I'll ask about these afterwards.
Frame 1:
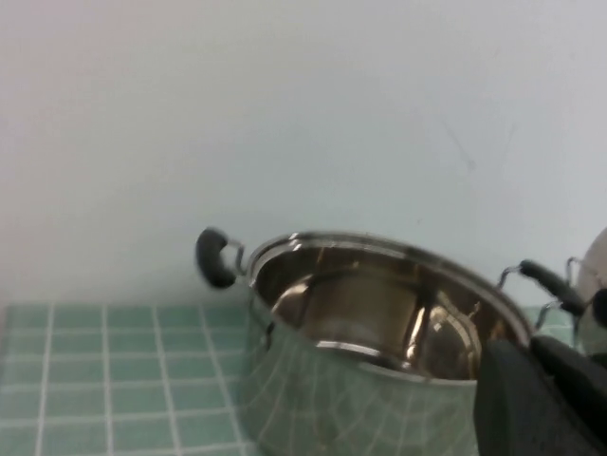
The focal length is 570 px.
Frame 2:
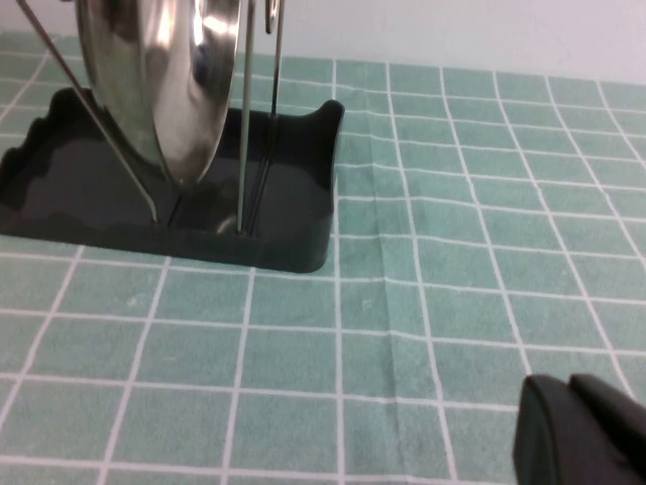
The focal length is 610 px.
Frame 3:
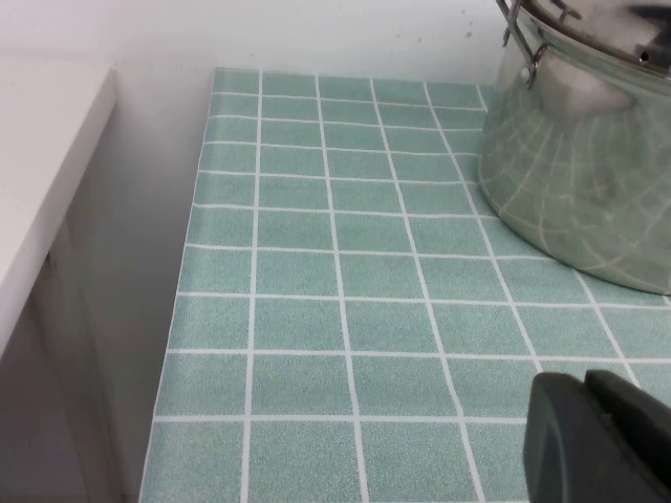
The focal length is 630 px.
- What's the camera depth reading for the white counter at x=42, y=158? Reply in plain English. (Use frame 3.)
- The white counter at x=42, y=158 has a depth from the camera of 42.1 centimetres.
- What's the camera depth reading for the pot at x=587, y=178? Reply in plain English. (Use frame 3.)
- Looking through the camera, the pot at x=587, y=178 is about 35.0 centimetres away.
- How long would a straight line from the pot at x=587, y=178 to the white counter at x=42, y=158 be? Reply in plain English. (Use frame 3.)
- The distance separating the pot at x=587, y=178 and the white counter at x=42, y=158 is roughly 33.9 centimetres.
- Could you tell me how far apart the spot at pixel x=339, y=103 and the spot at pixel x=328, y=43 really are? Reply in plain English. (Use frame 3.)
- Between the spot at pixel x=339, y=103 and the spot at pixel x=328, y=43, the distance is 6.1 centimetres.
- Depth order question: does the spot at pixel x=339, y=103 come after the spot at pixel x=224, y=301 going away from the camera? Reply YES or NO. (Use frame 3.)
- YES
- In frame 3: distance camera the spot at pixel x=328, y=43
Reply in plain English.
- The spot at pixel x=328, y=43 appears at a camera distance of 54.2 centimetres.
